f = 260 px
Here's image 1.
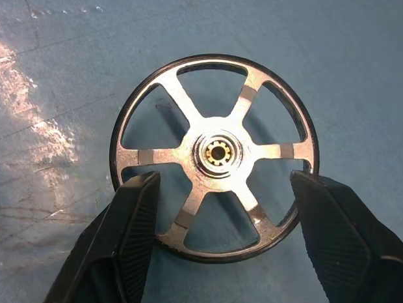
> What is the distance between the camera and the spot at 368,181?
Roughly 0.174 m from the viewpoint.
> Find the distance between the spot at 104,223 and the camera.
0.067 m from the camera.
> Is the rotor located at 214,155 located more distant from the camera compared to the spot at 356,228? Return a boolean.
True
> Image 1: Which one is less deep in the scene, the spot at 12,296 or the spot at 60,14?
That would be the spot at 12,296.
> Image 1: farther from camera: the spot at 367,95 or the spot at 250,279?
I'd go with the spot at 367,95.
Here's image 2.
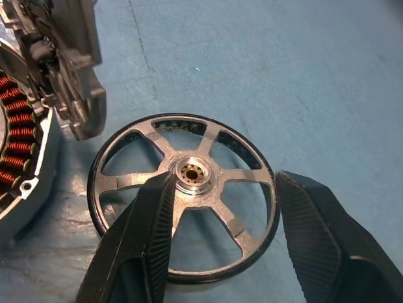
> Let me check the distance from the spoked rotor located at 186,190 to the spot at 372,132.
Approximately 0.196 m.
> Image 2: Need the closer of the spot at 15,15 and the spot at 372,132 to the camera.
Looks like the spot at 15,15.
